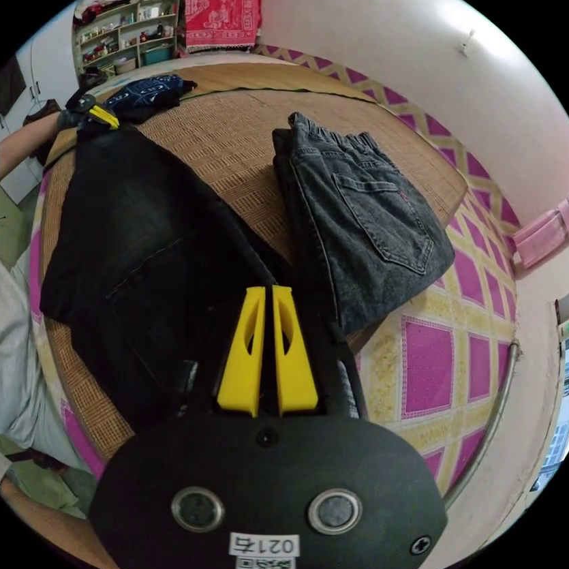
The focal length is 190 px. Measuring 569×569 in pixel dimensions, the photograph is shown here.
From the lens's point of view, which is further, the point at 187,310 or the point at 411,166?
the point at 411,166

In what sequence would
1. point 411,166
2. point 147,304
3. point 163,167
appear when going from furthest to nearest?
1. point 411,166
2. point 163,167
3. point 147,304

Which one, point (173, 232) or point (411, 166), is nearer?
point (173, 232)

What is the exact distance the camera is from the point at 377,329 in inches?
12.55

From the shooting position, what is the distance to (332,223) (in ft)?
0.830

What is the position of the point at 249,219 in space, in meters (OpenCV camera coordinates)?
(-0.062, -0.118, 0.333)

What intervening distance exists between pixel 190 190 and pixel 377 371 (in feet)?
1.559

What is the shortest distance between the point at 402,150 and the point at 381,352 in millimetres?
977

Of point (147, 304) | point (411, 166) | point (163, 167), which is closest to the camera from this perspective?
point (147, 304)

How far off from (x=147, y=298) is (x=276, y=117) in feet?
2.276

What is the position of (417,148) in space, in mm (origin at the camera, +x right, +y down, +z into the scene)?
(811, -810, 836)

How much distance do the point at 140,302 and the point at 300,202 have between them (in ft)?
0.908

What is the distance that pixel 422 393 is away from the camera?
0.294 meters

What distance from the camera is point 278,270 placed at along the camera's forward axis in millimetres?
284

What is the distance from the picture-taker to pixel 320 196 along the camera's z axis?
265mm

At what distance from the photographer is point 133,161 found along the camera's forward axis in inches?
12.74

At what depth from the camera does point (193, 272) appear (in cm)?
26.4

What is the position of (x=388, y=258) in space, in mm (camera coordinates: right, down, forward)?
(150, -37, 255)

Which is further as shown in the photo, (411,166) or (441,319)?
(411,166)

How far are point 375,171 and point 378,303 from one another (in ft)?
0.893

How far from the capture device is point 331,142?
314 millimetres

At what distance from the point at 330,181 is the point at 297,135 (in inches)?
4.26

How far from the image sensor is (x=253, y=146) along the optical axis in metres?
0.429
